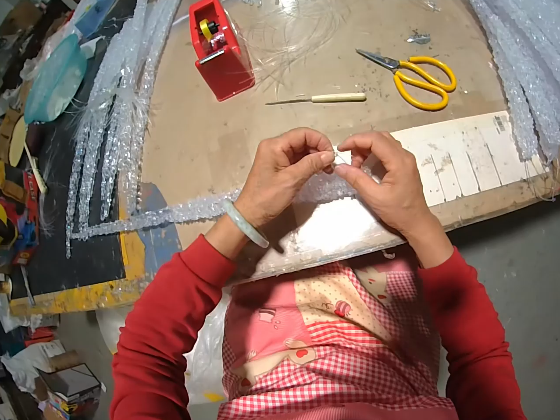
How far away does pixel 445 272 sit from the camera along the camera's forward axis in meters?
0.27

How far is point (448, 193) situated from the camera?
30.6 cm

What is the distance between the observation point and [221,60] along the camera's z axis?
1.128 ft

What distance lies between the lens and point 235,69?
36.7 cm

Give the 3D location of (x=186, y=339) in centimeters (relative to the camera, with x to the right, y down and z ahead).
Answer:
(-11.5, 14.9, 27.7)

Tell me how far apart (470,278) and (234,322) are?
0.41 meters

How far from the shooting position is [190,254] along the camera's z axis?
0.924ft

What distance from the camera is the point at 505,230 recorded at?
798 millimetres

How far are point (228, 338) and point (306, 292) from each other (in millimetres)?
181

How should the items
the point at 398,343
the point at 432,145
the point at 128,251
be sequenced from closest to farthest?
the point at 432,145
the point at 398,343
the point at 128,251

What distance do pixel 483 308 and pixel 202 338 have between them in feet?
2.03

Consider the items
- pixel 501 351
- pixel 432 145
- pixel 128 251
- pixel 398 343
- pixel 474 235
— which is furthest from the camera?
pixel 474 235

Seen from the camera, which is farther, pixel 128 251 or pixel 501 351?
pixel 128 251

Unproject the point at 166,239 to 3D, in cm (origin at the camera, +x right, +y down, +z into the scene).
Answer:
(-18.7, 4.7, 41.4)

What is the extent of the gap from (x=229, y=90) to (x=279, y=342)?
41.7 cm

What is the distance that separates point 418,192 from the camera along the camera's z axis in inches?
10.22

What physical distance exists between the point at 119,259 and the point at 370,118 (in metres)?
0.48

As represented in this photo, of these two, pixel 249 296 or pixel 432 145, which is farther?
pixel 249 296

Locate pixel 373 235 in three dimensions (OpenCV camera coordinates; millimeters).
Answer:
(118, 32, 328)

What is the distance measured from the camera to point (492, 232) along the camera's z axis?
2.643 ft

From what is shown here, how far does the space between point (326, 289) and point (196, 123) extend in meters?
0.38

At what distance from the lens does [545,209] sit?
2.475 ft

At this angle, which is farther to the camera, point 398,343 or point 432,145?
point 398,343
